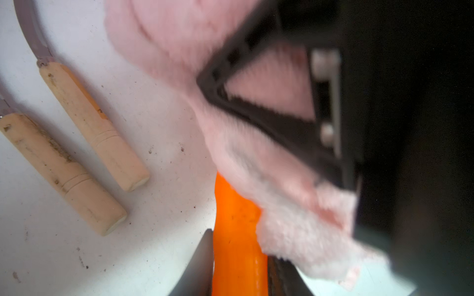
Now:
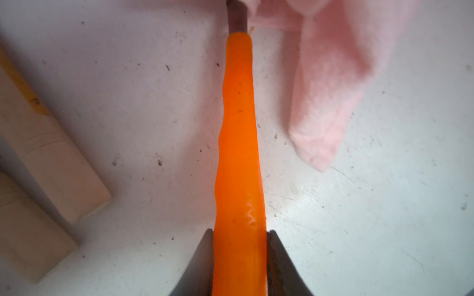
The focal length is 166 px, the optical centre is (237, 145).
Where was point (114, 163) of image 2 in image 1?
[150, 152]
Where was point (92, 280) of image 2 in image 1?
[137, 242]
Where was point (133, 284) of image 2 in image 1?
[166, 245]
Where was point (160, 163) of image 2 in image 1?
[182, 150]
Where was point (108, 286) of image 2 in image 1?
[148, 246]
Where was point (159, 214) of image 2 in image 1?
[184, 189]
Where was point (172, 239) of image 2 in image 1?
[194, 207]
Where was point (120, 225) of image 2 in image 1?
[156, 198]
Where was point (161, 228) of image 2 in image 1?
[185, 199]
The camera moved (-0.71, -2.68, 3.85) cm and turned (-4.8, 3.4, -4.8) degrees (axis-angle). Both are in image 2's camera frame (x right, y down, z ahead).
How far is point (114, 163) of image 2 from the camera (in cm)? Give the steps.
Match in image 1: (150, 152)
Lens distortion: small
Without the rotation = (150, 152) rotated by (4.8, -3.4, 4.8) degrees = (137, 130)
Parallax in y = 130 − 163 = -33 px
Pixels from centre = 130 − 145 = -15 px
Depth = (focal length × move down − pixels from centre × move ahead) ÷ parallax = (166 × (-2.68) − (-15) × 3.85) ÷ (-33) = (-444.88 − (-57.75)) ÷ (-33) = -387.13 ÷ (-33) = 11.7 cm
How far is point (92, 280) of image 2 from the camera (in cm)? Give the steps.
Match in image 1: (137, 242)
Lens distortion: small, but non-square pixels can throw off triangulation
Depth ≈ 11.8 cm
